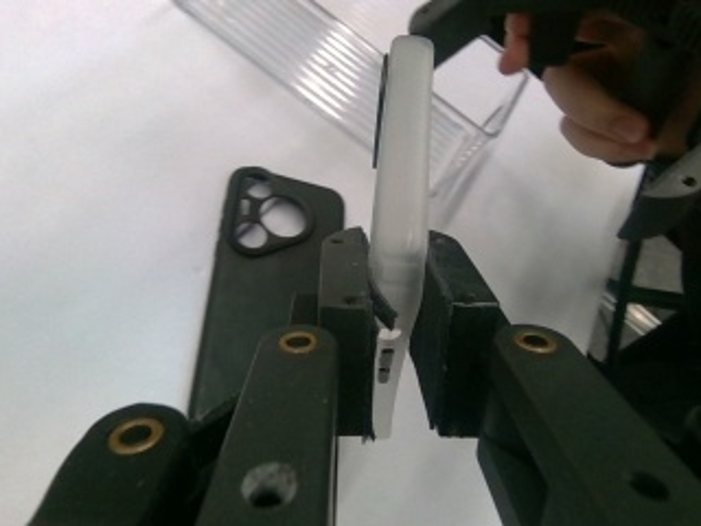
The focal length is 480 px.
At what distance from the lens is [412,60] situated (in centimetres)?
10.2

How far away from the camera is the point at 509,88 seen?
18.40 inches

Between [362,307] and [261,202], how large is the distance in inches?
8.85

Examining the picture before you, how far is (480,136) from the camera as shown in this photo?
419 millimetres

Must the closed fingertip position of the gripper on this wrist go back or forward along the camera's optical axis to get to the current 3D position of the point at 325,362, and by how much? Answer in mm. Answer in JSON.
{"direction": "back", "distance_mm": 43}

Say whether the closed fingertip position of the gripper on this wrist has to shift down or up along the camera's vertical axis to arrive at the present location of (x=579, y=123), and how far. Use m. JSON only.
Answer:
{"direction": "up", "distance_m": 0.069}

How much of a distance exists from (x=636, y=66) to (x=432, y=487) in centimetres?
23.4

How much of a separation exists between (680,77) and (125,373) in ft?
0.925

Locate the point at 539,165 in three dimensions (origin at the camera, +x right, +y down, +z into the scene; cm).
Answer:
(17.1, -8.8, 43.4)

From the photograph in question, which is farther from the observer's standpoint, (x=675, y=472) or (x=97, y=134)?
(x=97, y=134)

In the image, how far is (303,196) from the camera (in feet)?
1.009

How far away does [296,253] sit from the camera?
0.287 m

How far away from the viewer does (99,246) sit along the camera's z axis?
0.834 ft

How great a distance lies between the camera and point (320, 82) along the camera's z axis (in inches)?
14.64

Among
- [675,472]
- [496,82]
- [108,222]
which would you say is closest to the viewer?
[675,472]

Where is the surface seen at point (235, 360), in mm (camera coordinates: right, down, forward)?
(-60, 51, 246)

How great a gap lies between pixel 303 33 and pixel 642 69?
0.266 meters

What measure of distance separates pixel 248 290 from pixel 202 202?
6.7cm

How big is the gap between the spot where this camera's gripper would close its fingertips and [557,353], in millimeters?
49

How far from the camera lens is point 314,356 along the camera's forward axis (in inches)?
2.76

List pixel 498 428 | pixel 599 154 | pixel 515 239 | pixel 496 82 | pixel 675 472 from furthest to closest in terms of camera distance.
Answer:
pixel 496 82 → pixel 515 239 → pixel 599 154 → pixel 498 428 → pixel 675 472

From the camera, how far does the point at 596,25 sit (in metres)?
0.216

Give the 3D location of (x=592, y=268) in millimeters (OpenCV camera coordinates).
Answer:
(202, 5, 402)

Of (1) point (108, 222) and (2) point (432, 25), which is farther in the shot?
(1) point (108, 222)

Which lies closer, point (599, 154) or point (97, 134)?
point (599, 154)

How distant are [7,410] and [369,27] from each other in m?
0.390

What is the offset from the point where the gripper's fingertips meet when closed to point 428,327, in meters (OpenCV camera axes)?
(0.008, 0.010, -0.022)
